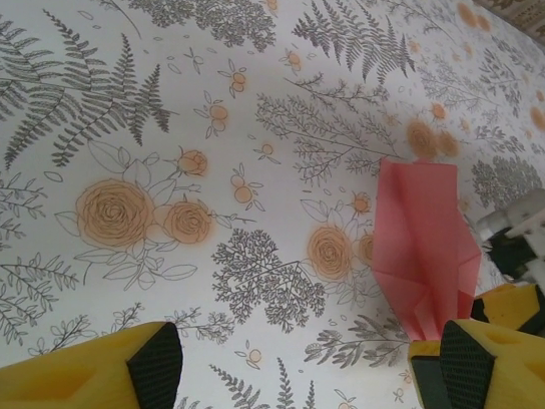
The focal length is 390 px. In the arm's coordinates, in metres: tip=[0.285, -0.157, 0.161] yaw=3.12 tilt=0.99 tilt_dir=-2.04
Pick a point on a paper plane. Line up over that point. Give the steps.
Paper plane: pixel (420, 237)
Going straight down, the gripper lands at: (158, 352)
Offset right in the image ≈ 0.188 m
Offset up in the image ≈ 0.088 m
Image right, in the arm's axes = (cos(yaw), sin(yaw)) = (cos(3.12), sin(3.12)) = (-1.000, 0.022)
Image up, in the arm's axes = (-sin(yaw), cos(yaw)) = (-0.022, -1.000)
Move = offset right × image right + offset up × image up = 0.188 × (-1.000, 0.022) + 0.088 × (-0.022, -1.000) = (-0.190, -0.084) m
Goal = tip + move = (0.285, -0.157) + (-0.190, -0.084) = (0.095, -0.241) m
Distance to move = √((-0.190)² + (-0.084)²) = 0.208 m
Lined up before moving (within 0.02 m)? 0.208 ≥ 0.02, so no
